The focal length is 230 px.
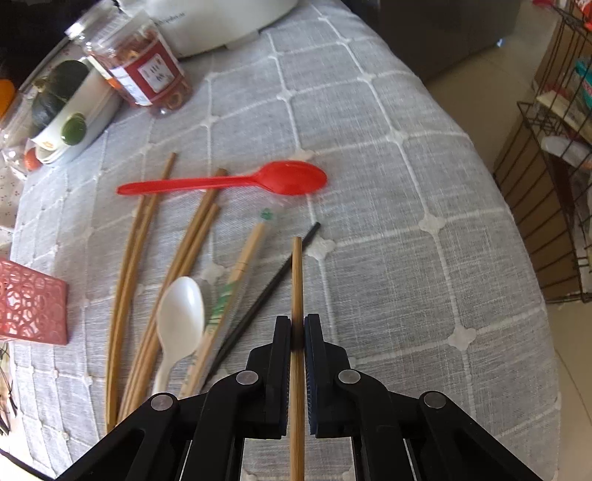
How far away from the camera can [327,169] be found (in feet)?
0.591

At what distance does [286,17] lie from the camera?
10.00 inches

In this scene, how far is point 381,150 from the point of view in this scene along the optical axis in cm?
17.6

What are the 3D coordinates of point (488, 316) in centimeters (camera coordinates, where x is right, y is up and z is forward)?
(11.3, -4.0, 12.8)

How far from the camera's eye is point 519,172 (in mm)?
327

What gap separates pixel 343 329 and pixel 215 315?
0.248ft

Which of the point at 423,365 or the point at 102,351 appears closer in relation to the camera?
the point at 423,365

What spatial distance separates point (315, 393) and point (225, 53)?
0.337 metres

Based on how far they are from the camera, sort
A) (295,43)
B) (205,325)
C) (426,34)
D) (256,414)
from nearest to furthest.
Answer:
(256,414) < (205,325) < (295,43) < (426,34)

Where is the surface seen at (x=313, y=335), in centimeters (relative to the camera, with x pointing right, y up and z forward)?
(0.6, -3.4, 10.1)

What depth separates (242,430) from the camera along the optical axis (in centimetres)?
6.5

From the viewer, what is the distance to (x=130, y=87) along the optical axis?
189 millimetres

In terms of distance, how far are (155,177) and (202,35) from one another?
0.177 m

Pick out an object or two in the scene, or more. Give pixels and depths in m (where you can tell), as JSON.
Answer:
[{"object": "white spoon", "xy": [180, 318], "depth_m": 0.165}, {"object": "wooden chopstick", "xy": [297, 274]}, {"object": "red spoon", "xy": [229, 181], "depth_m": 0.188}]

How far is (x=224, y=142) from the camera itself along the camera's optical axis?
20.7cm

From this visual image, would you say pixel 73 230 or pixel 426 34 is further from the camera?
pixel 426 34

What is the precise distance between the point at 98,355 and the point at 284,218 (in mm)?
196

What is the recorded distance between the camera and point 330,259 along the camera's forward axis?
0.529ft
